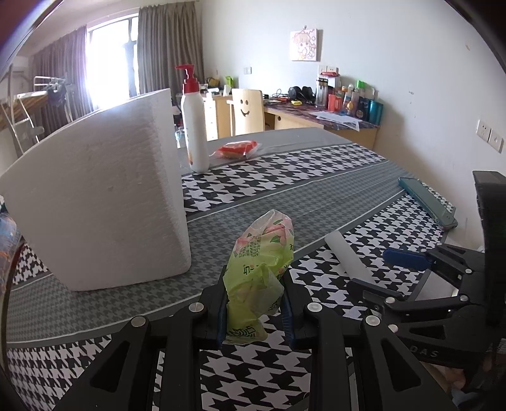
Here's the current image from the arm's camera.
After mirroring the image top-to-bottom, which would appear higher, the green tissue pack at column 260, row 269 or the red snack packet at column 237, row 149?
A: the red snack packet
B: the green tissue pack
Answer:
B
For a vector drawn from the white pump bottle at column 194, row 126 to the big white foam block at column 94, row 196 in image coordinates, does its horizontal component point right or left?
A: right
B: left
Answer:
B
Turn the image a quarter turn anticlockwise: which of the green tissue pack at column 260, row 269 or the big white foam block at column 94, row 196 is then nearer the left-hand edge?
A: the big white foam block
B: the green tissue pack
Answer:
A
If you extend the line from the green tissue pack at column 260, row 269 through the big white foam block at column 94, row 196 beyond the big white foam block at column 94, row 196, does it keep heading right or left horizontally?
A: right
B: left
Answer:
B
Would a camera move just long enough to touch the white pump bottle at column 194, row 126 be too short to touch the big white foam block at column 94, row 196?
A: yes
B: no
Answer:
B
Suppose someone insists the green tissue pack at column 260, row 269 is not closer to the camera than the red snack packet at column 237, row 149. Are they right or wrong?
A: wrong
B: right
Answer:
A
